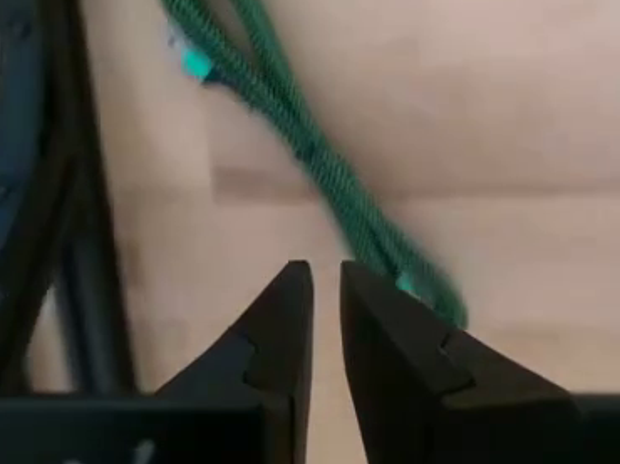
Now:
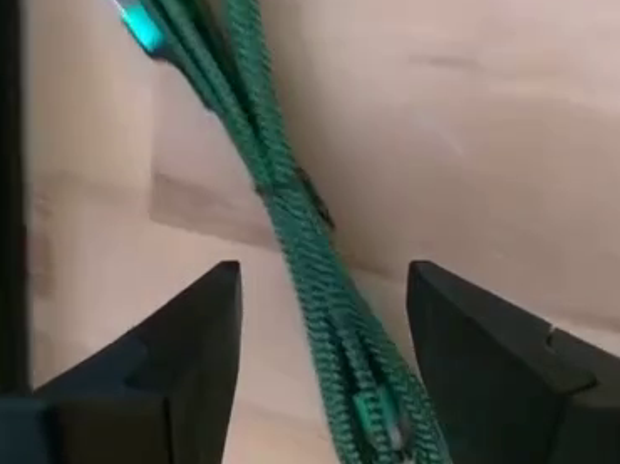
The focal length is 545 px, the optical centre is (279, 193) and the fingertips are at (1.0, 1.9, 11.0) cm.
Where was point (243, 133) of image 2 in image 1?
[284, 117]
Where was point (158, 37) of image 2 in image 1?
[210, 67]
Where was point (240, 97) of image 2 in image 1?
[278, 94]
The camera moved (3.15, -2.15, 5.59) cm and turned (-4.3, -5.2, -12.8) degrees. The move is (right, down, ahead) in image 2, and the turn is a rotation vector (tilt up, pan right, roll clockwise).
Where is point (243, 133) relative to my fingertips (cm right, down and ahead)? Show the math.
In image 1: (284, 117)
Lens distortion: small
Without the rotation = (284, 117) rotated by (4.3, 5.2, 12.8) degrees = (355, 83)
Parallax in x = 355 - 243 = 112 px
Pixels from centre = 355 - 279 = 76 px
Depth = (focal length * move right - pixels from centre * move ahead) / parallax = (545 * 3.15 - 76 * 5.59) / 112 = (1716.75 - 424.84) / 112 = 1291.91 / 112 = 11.5 cm
Right of the camera = (x - centre x) * depth / focal length = (243 - 279) * 11.5 / 545 = -0.8 cm
Down from the camera = (y - centre y) * depth / focal length = (133 - 193) * 11.5 / 545 = -1.3 cm
From the fingertips = (right, down, depth) - fingertips = (-0.8, -1.3, 11.5) - (1.0, 1.9, 11.0) = (-1.8, -3.2, 0.5) cm
Would closing now pinch that exact spot? no
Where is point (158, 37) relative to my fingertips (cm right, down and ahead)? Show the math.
In image 1: (210, 67)
Lens distortion: small
Without the rotation = (210, 67) rotated by (4.3, 5.2, 12.8) degrees = (293, 17)
Parallax in x = 293 - 158 = 135 px
Pixels from centre = 293 - 279 = 14 px
Depth = (focal length * move right - pixels from centre * move ahead) / parallax = (545 * 3.15 - 14 * 5.59) / 135 = (1716.75 - 78.26) / 135 = 1638.49 / 135 = 12.1 cm
Right of the camera = (x - centre x) * depth / focal length = (158 - 279) * 12.1 / 545 = -2.7 cm
Down from the camera = (y - centre y) * depth / focal length = (37 - 193) * 12.1 / 545 = -3.5 cm
From the fingertips = (right, down, depth) - fingertips = (-2.7, -3.5, 12.1) - (1.0, 1.9, 11.0) = (-3.7, -5.4, 1.1) cm
Would closing now pinch that exact spot? no
